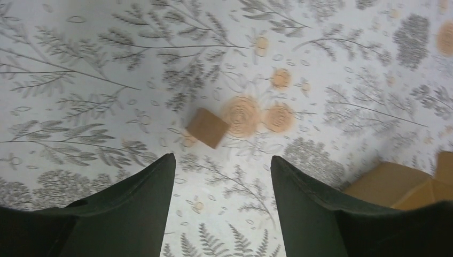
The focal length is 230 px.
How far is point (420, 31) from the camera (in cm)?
26.9
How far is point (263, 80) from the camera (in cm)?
22.0
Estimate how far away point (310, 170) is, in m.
0.252
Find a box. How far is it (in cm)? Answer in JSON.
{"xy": [397, 187], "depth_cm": 23.8}
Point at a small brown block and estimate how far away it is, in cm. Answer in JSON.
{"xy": [208, 128], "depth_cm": 20.2}
